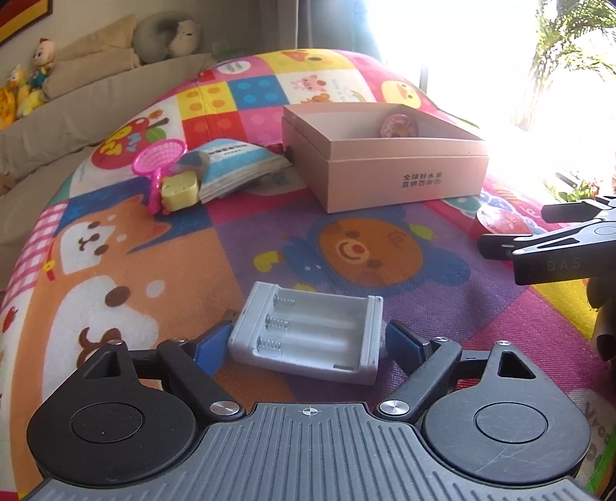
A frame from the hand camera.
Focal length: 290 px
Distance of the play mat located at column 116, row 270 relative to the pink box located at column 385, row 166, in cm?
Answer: approximately 24.6 cm
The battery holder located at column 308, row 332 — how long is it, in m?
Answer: approximately 0.068 m
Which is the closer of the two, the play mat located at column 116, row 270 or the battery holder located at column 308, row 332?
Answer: the battery holder
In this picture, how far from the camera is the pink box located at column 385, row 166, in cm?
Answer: approximately 23.7 cm
